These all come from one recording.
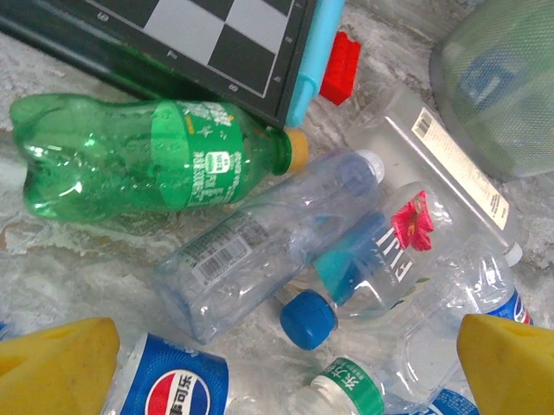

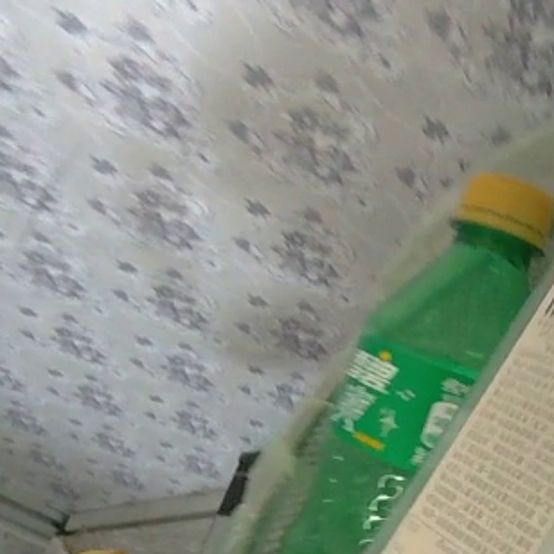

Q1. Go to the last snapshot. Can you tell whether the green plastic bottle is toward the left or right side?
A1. Right

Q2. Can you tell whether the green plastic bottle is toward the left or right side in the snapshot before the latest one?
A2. Left

